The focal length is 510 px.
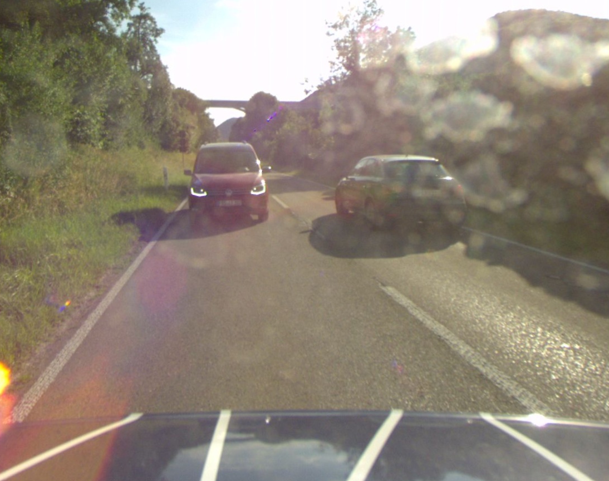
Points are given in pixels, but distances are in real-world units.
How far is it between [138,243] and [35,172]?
3161mm

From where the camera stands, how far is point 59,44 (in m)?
18.2

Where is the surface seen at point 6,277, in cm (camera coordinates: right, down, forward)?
(-369, 48, 591)

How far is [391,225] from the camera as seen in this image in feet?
28.3

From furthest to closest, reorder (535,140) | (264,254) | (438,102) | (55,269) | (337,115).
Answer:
(337,115) > (438,102) > (535,140) > (264,254) > (55,269)

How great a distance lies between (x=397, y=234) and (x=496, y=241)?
53.8 inches

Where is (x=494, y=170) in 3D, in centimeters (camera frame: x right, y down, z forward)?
(583, -233, 1703)

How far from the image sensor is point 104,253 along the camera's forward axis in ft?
24.6

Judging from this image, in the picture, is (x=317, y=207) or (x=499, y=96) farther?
(x=499, y=96)

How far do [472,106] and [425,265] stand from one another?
11205 mm

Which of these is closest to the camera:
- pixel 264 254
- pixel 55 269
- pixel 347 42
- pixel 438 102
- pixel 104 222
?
pixel 55 269

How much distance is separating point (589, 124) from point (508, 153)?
357 centimetres

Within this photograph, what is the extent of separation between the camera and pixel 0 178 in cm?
771

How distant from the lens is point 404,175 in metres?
8.47

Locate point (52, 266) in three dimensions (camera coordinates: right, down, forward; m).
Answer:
(-3.35, 0.36, 6.37)

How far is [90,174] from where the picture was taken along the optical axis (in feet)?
43.8

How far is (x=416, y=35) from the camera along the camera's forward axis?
126ft

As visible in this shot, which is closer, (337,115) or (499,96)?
(499,96)

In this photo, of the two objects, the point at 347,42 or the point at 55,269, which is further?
the point at 347,42

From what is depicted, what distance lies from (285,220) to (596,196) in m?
6.77

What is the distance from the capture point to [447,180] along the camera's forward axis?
26.4ft

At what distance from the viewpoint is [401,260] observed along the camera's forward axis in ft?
26.2

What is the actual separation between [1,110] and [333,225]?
850cm
